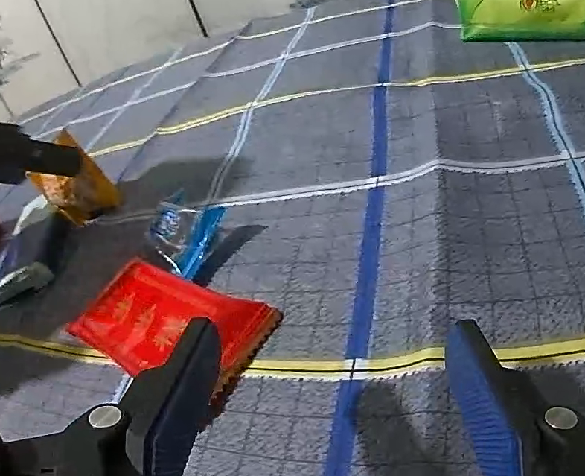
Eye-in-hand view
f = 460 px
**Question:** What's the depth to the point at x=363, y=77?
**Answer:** roughly 334mm

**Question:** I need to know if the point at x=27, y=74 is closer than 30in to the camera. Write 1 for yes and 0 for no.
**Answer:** 0

